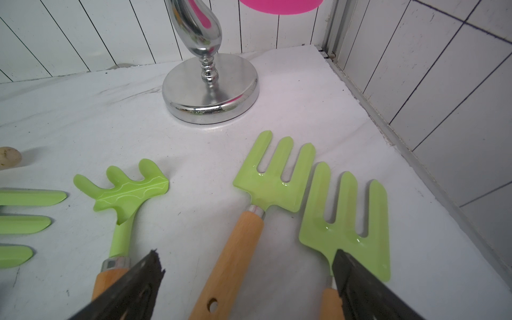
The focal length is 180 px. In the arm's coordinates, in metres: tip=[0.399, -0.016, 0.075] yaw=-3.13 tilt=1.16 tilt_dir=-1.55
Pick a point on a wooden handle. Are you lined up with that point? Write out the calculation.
Wooden handle: pixel (223, 284)
Spot straight below the gripper: (252, 281)
Error right in the image ≈ -0.019 m
Error up in the image ≈ -0.006 m
Image right, in the arm's axes = (cos(yaw), sin(yaw)) = (cos(-3.13), sin(-3.13)) = (-1.000, -0.012)
Image up, in the arm's axes = (-sin(yaw), cos(yaw)) = (0.012, -1.000)
Move = error right · image right + error up · image up = -0.019 · (-1.000, -0.012) + (-0.006) · (0.012, -1.000) = (0.019, 0.006) m
Target = tip + move = (0.399, -0.016) + (0.019, 0.006) = (0.418, -0.010) m
Length of the move = √(0.019² + 0.006²) = 0.01992 m
Lined up (within 0.02 m)? 0.01992 < 0.02, so yes
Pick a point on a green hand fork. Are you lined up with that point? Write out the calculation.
Green hand fork: pixel (269, 191)
Spot straight below the gripper: (252, 281)
Error right in the image ≈ 0.018 m
Error up in the image ≈ 0.070 m
Image right, in the arm's axes = (cos(yaw), sin(yaw)) = (cos(-3.13), sin(-3.13)) = (-1.000, -0.012)
Image up, in the arm's axes = (-sin(yaw), cos(yaw)) = (0.012, -1.000)
Move = error right · image right + error up · image up = 0.018 · (-1.000, -0.012) + 0.070 · (0.012, -1.000) = (-0.017, -0.070) m
Target = tip + move = (0.399, -0.016) + (-0.017, -0.070) = (0.382, -0.086) m
Length of the move = √((-0.017)² + (-0.070)²) = 0.072 m
Lined up (within 0.02 m)? 0.072 ≥ 0.02, so no
